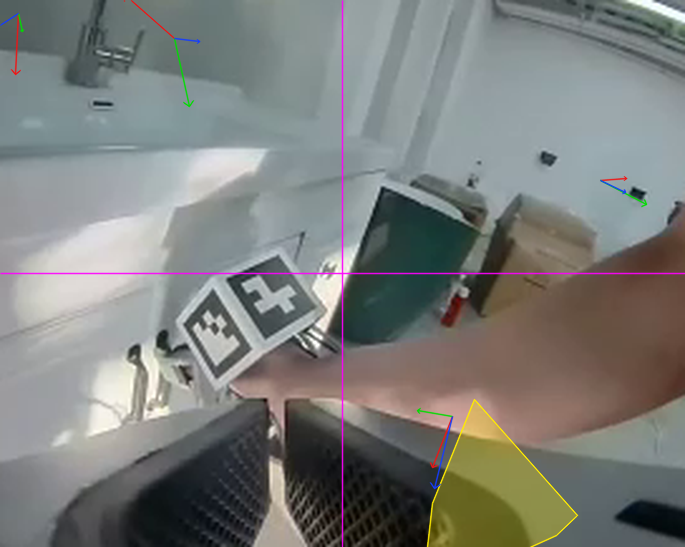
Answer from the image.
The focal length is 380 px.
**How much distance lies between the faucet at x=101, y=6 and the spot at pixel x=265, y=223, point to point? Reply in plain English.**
The distance of the faucet at x=101, y=6 from the spot at pixel x=265, y=223 is about 46 cm.

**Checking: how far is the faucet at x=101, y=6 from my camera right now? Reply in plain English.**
The estimated depth of the faucet at x=101, y=6 from the camera is 44 cm.

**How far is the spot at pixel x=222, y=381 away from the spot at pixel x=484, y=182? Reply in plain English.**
distance from the spot at pixel x=222, y=381 to the spot at pixel x=484, y=182 is roughly 459 cm

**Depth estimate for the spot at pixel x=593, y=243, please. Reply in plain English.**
In this image, the depth of the spot at pixel x=593, y=243 is roughly 221 cm.

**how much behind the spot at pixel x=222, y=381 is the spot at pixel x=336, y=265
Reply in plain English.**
The range offset of the spot at pixel x=336, y=265 beyond the spot at pixel x=222, y=381 is 52 cm.

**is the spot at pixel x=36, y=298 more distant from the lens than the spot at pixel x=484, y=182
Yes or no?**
no

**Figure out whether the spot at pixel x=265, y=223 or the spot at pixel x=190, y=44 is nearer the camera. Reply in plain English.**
Of the spot at pixel x=190, y=44 and the spot at pixel x=265, y=223, the lower depth value goes to the spot at pixel x=265, y=223.

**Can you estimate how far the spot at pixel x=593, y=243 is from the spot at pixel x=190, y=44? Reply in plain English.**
The real-world distance between the spot at pixel x=190, y=44 and the spot at pixel x=593, y=243 is approximately 242 cm.

